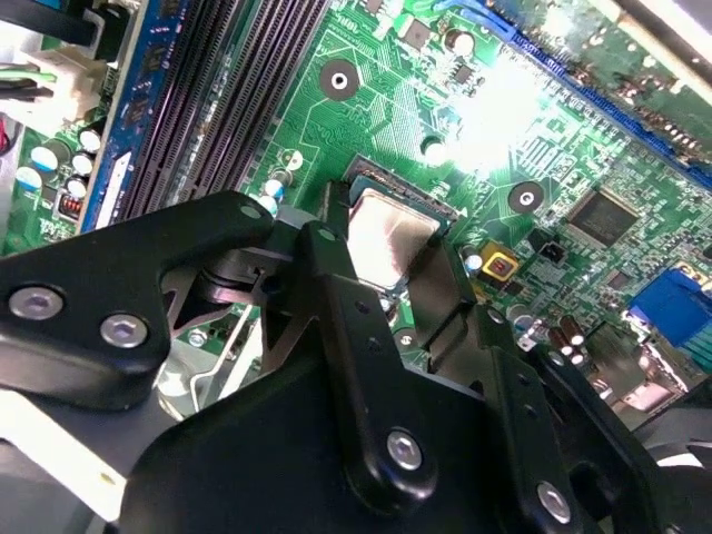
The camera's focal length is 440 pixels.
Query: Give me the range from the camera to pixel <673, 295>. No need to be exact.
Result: 16 cm, roughly.
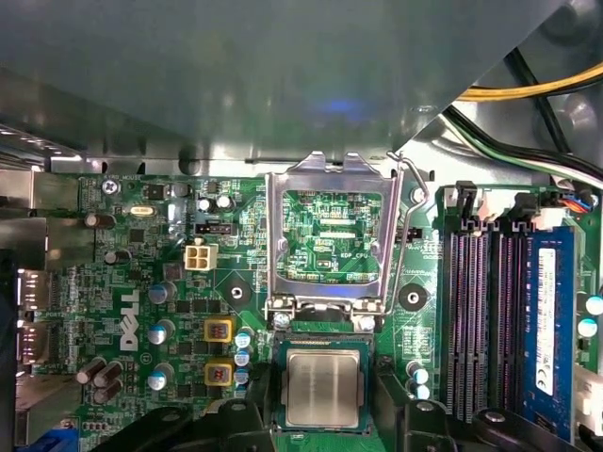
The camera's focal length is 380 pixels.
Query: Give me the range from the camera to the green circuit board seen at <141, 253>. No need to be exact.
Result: 16 cm, roughly.
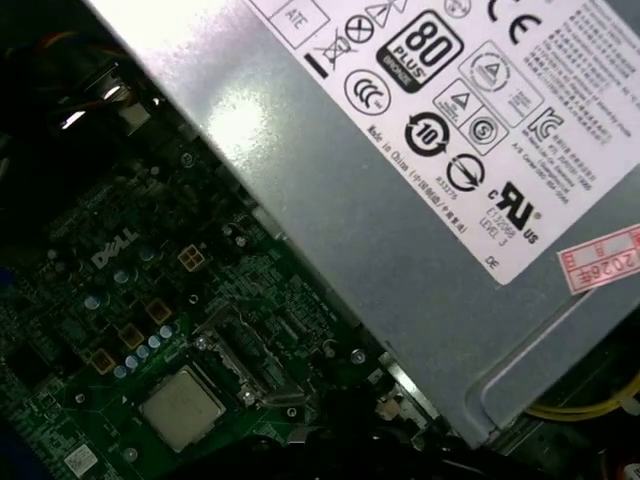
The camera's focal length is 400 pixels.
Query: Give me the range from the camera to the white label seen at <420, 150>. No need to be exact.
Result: 6 cm, roughly.
